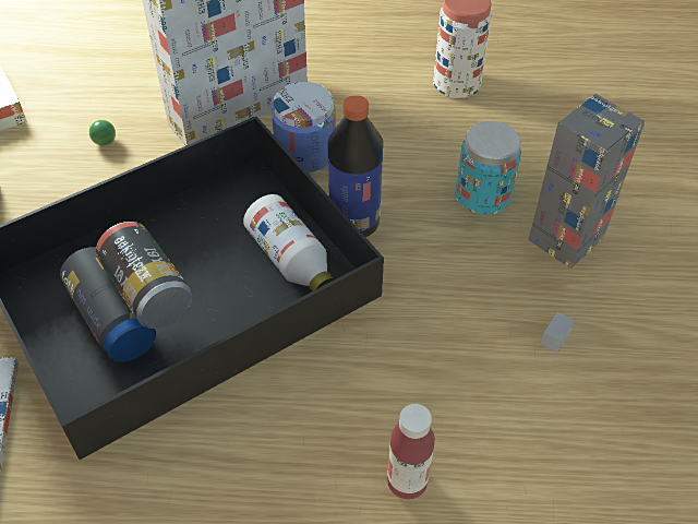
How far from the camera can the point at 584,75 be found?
134.5cm

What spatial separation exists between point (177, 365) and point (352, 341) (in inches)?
8.60

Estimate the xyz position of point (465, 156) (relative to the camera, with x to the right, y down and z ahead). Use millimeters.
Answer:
(149, -135, 1103)

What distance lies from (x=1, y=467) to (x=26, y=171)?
45.4cm

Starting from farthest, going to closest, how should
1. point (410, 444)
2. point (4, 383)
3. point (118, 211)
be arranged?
1. point (118, 211)
2. point (4, 383)
3. point (410, 444)

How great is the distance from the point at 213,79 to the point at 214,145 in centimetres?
9.7

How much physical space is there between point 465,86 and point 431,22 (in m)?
0.203

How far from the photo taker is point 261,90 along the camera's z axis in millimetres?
1245

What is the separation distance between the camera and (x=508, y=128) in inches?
43.67

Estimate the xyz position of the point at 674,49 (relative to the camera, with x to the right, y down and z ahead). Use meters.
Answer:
(0.525, -0.342, 1.388)

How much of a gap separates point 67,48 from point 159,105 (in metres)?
0.217

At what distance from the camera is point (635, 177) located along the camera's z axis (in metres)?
1.205

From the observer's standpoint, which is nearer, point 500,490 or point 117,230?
point 500,490

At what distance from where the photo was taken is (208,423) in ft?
3.147

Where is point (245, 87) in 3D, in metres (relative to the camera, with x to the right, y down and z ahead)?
(-0.147, -0.247, 1.224)

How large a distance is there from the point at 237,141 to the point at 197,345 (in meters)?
0.307

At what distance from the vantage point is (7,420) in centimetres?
95.2

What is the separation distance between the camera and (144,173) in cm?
111.7

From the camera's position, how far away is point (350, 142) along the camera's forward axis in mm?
1013

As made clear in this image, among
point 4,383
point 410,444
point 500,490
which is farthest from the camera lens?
point 4,383

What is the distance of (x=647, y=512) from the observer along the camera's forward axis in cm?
89.5

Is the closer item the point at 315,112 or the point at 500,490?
the point at 500,490
